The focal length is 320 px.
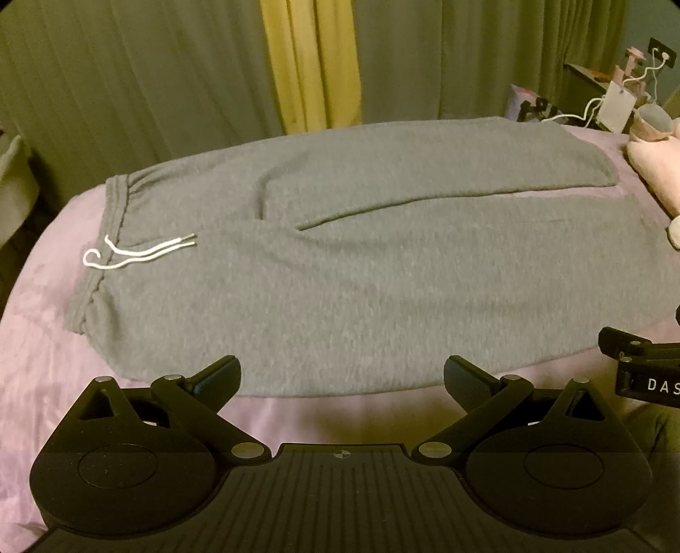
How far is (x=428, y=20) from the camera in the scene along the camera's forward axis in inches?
33.59

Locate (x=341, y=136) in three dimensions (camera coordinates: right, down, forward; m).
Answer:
(-0.004, -0.240, 0.472)

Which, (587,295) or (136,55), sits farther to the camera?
(136,55)

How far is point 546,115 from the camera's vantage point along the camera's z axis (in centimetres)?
86.9

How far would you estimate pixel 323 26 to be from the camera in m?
0.880

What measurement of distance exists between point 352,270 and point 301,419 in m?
0.174

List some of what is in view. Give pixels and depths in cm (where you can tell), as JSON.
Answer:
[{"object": "white drawstring", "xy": [136, 254], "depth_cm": 39.4}, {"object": "grey sweatpants", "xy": [361, 272], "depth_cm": 36.5}, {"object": "bed", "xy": [38, 361]}]

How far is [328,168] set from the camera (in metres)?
0.434

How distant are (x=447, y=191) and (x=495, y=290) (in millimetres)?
143

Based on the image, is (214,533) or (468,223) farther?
(468,223)

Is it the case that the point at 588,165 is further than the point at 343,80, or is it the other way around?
the point at 343,80

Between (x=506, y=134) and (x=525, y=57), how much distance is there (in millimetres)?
979

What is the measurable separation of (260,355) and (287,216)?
174 mm

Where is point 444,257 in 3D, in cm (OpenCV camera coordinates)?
(12.0, -3.3, 36.8)

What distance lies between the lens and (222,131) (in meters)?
1.177

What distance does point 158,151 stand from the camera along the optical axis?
1.172 m

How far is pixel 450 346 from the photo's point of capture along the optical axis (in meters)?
0.316

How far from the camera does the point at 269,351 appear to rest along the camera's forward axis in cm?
32.3
